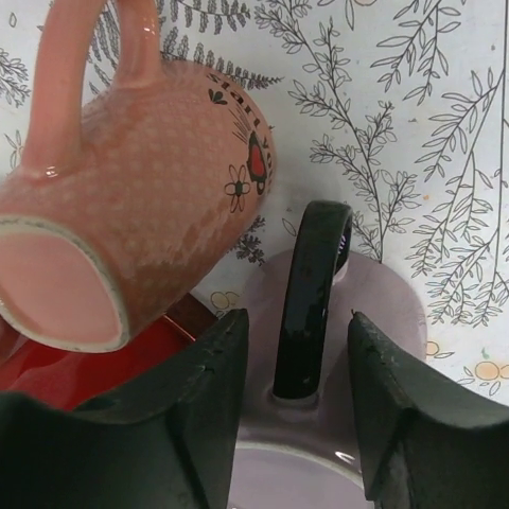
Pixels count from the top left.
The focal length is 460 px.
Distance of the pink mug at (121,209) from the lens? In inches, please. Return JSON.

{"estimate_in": 4.3}

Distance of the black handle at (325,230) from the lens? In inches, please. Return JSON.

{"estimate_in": 5.6}

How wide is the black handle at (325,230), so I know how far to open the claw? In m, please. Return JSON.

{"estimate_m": 0.013}

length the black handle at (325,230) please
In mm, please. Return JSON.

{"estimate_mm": 63}

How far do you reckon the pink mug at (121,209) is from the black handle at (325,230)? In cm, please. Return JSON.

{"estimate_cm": 6.1}

